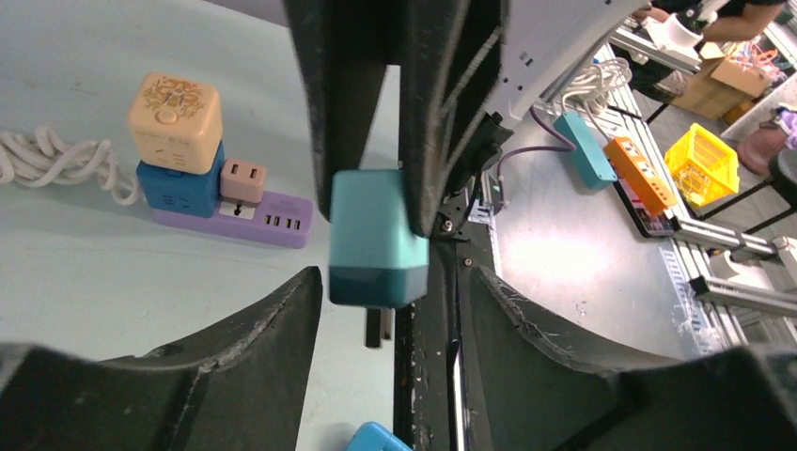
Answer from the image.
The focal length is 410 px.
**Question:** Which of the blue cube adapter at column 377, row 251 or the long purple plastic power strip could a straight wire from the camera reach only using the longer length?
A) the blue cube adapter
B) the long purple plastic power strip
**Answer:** B

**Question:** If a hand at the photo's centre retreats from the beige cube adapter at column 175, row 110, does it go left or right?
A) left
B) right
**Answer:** B

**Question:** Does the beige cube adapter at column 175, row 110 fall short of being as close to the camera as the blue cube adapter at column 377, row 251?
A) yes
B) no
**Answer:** A

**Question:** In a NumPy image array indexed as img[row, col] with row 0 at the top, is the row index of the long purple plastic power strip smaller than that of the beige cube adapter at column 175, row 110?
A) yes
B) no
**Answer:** B

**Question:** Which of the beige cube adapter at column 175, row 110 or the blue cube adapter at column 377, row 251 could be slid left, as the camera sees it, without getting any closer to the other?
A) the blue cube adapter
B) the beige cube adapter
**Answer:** B

